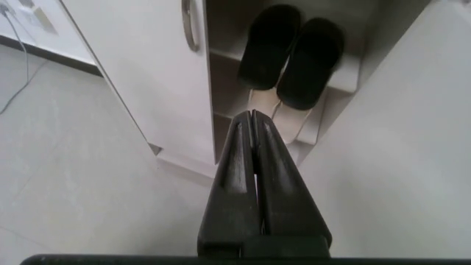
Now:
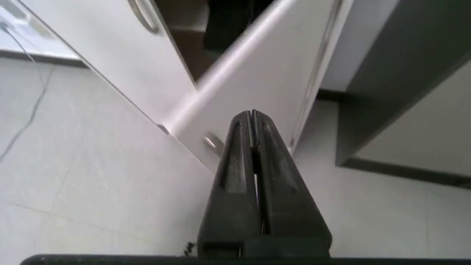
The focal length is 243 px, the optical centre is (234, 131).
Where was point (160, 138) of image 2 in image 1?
[148, 157]
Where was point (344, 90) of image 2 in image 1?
hidden
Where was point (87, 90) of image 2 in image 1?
[76, 93]
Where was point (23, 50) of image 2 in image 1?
[17, 37]
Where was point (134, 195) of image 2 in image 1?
[104, 216]
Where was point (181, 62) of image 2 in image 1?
[208, 85]
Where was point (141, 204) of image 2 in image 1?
[110, 228]
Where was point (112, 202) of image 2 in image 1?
[76, 220]
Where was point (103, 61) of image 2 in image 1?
[120, 66]
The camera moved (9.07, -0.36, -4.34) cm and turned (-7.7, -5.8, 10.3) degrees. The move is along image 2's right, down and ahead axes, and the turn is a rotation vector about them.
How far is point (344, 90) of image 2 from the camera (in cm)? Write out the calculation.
Same point in image 1: hidden, so can't triangulate
Depth by eye ~ 102.7 cm
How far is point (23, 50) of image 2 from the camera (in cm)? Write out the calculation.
Same point in image 1: (17, 37)
Lens distortion: small
Corrected for the turn = (17, 37) rotated by (7.7, 5.8, -10.3) degrees = (33, 45)
Shift in x = 33 - 23 = 10 px
Pixels from centre = 33 - 234 = -201 px
Depth = (focal length * move right - pixels from centre * move ahead) / shift = (243 * 9.07 - (-201) * (-4.34)) / 10 = (2204.01 - 872.34) / 10 = 1331.67 / 10 = 133.2 cm
